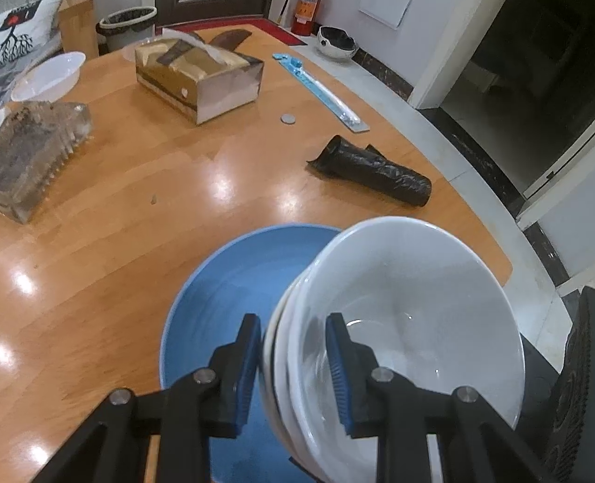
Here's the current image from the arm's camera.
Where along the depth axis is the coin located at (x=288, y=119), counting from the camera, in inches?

13.4 inches

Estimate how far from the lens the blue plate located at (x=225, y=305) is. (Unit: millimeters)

193 millimeters

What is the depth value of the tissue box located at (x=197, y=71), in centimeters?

25.2 centimeters

